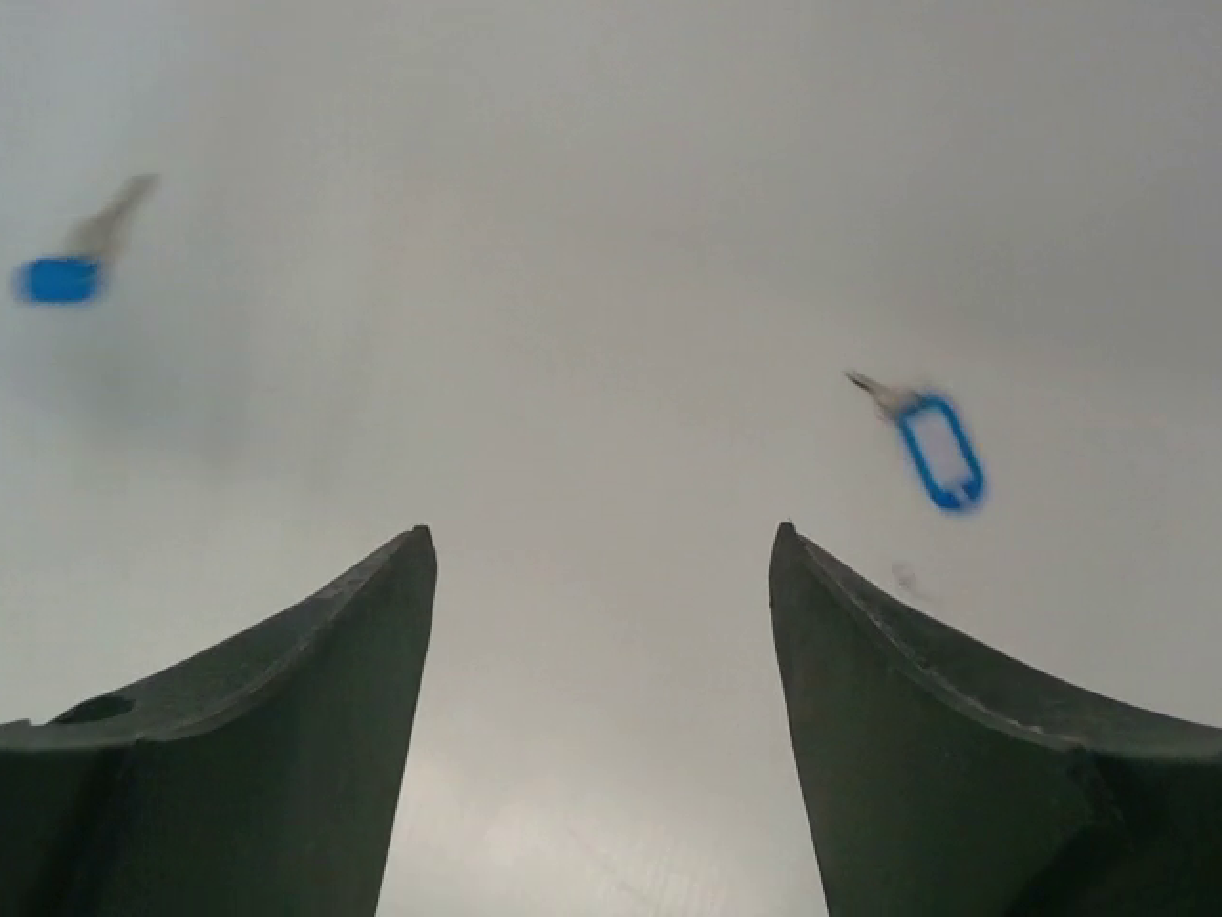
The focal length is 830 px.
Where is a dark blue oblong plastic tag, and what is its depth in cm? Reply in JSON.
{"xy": [936, 438], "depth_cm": 33.9}
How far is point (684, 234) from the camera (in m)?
0.366
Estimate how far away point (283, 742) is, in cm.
8.0
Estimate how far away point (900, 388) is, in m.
0.343
